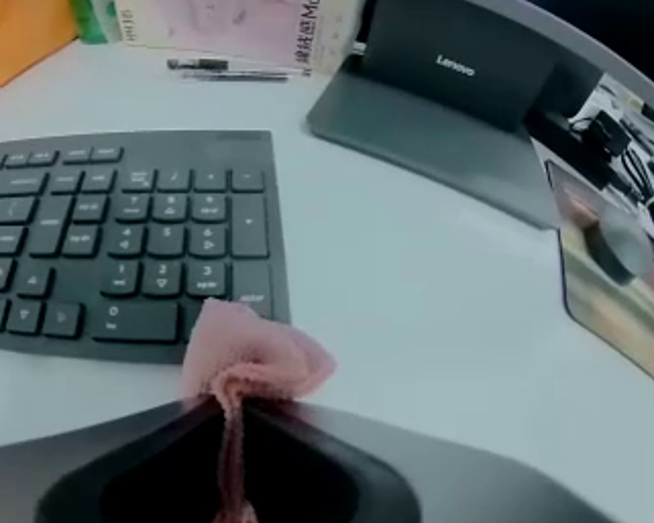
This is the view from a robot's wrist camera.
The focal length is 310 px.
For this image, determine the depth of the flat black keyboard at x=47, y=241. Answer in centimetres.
It's 10.3 centimetres away.
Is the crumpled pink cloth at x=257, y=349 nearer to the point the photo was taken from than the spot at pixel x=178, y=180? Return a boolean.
True
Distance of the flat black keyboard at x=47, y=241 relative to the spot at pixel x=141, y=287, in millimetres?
Looks like 55 millimetres.
